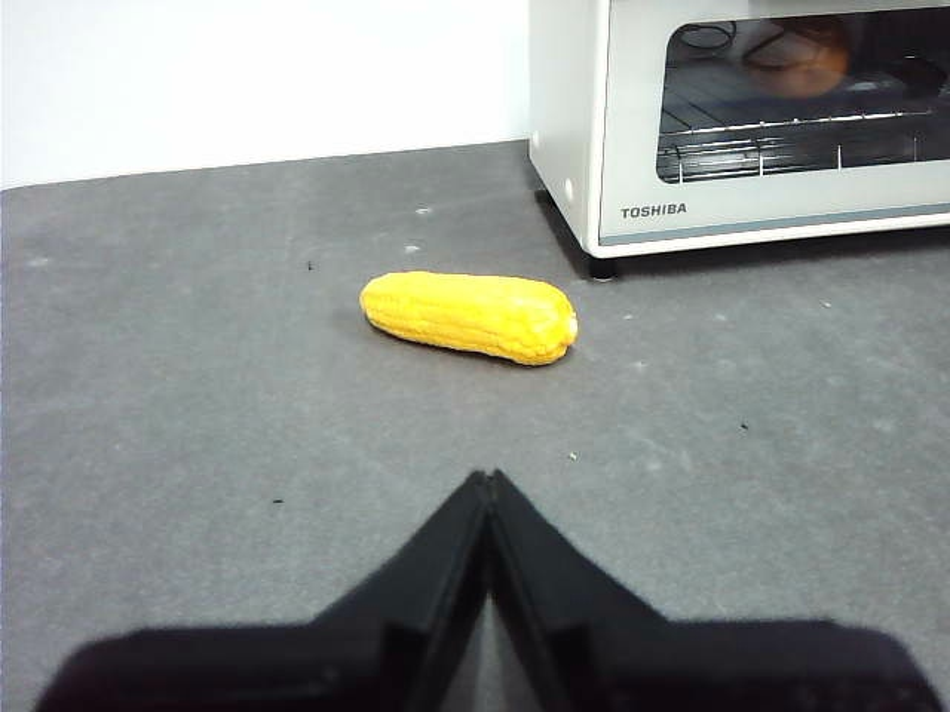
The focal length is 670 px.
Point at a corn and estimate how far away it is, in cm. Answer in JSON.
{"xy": [520, 319], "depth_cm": 35.1}
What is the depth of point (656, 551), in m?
0.262
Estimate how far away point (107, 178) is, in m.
0.684
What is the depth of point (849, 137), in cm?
40.6
